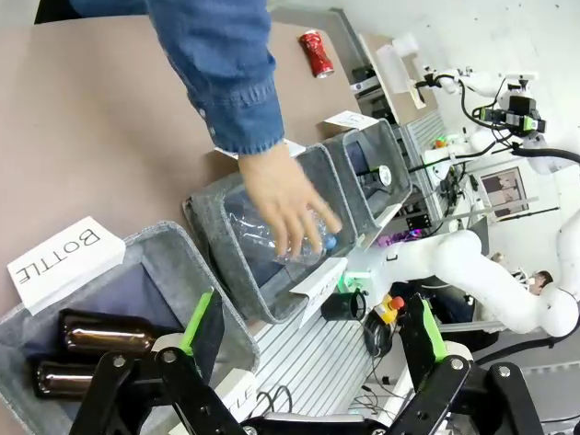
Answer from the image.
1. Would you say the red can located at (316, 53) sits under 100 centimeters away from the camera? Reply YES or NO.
YES
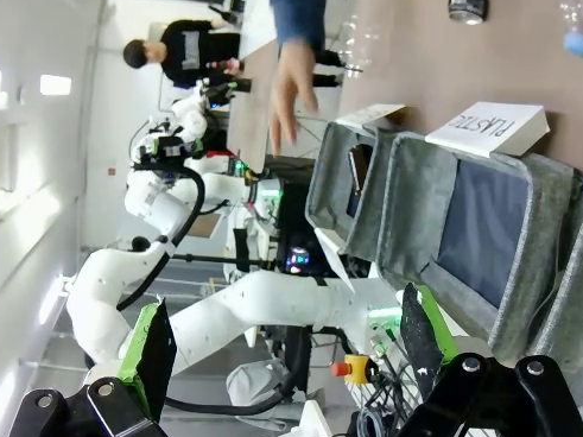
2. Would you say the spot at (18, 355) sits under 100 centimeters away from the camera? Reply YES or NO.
NO
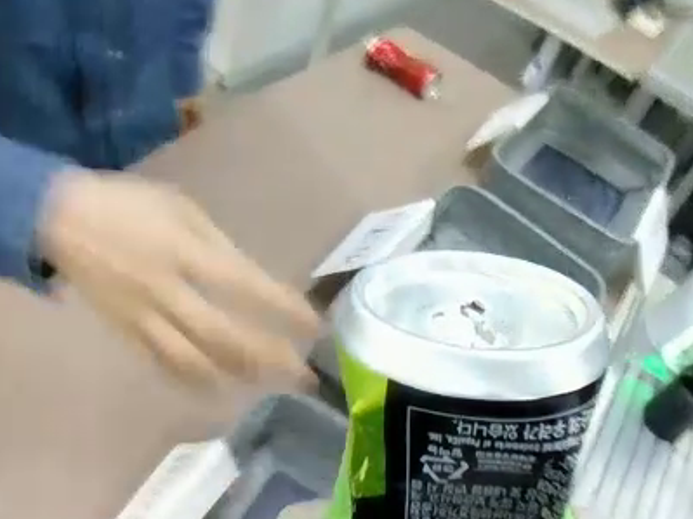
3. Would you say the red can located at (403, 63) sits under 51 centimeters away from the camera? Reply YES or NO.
NO
